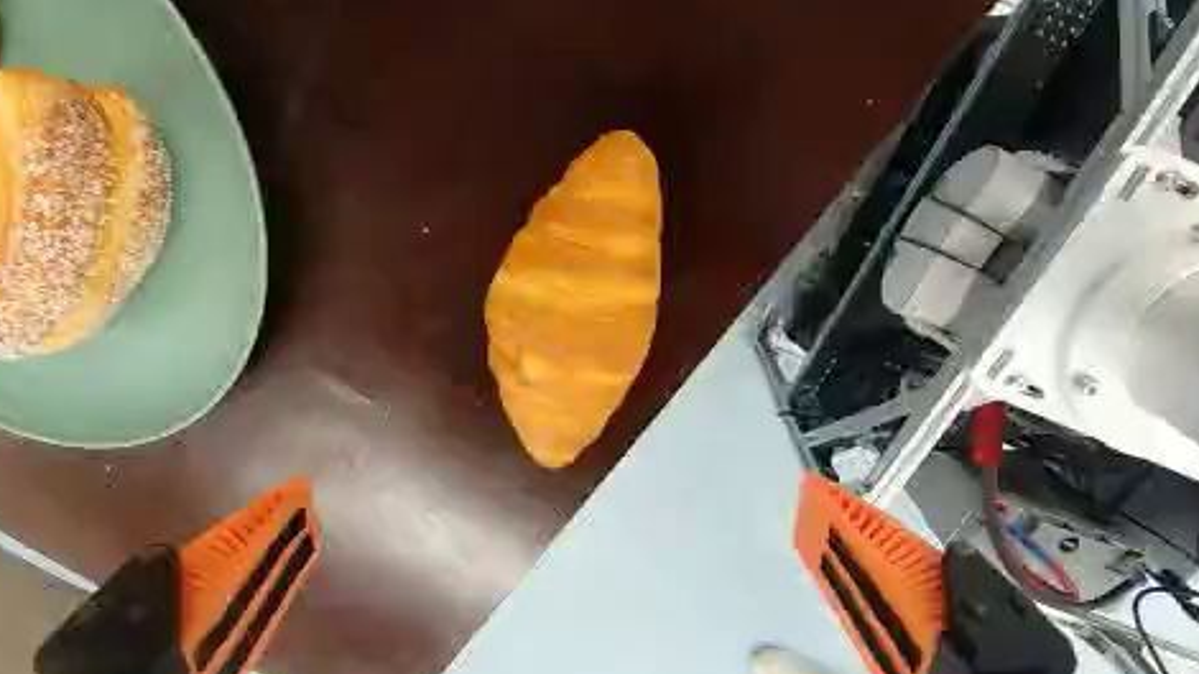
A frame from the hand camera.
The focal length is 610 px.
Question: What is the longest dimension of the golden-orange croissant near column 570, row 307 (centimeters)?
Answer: 12.2

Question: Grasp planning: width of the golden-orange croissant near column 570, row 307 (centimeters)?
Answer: 6.3

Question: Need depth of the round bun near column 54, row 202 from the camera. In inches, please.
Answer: 8.7

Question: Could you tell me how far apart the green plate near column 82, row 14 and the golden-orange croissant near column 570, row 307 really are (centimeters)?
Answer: 23.0

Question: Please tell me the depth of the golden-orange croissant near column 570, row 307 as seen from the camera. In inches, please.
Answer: 8.9

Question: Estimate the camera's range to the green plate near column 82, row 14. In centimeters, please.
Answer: 24.2

